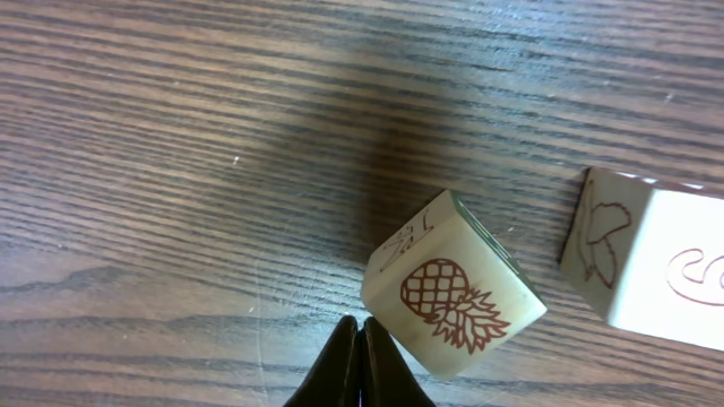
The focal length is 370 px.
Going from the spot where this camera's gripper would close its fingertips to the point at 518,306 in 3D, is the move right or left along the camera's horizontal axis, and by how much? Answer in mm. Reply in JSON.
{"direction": "right", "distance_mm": 35}

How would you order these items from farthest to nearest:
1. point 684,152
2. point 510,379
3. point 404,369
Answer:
point 510,379 > point 684,152 > point 404,369

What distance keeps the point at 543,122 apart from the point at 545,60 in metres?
0.02

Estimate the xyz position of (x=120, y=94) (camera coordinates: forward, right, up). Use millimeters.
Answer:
(113, -74, 34)

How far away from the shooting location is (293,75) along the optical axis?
0.341 feet

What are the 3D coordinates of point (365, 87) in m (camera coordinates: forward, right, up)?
(0.102, 0.002, 0.032)

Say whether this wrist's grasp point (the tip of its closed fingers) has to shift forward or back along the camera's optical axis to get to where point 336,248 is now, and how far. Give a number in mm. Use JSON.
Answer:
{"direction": "forward", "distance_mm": 19}

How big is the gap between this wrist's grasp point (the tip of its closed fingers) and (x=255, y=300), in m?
0.04

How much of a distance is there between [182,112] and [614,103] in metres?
0.12

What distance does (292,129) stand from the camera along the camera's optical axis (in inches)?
4.23

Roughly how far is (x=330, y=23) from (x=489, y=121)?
0.05 m

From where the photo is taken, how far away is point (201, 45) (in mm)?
106

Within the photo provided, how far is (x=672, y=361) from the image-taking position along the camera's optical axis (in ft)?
0.35

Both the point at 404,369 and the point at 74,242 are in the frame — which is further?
the point at 74,242

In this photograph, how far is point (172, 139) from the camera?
0.11 m

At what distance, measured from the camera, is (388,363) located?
67mm

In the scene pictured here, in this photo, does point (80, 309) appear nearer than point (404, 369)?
No

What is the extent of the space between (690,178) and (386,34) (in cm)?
8.8

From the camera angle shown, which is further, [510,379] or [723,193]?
[510,379]

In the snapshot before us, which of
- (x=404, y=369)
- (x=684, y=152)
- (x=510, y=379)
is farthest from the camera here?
(x=510, y=379)

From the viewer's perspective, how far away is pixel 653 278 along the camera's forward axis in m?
0.07

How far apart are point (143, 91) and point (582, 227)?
0.13m

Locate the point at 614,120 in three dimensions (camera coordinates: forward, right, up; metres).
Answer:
(0.094, 0.066, 0.021)

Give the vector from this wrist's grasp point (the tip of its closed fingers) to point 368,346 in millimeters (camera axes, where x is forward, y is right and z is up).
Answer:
(-19, 2, 5)

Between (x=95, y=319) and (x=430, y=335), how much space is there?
0.412 ft

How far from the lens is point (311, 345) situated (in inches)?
4.87

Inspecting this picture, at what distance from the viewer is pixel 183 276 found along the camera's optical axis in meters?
0.12
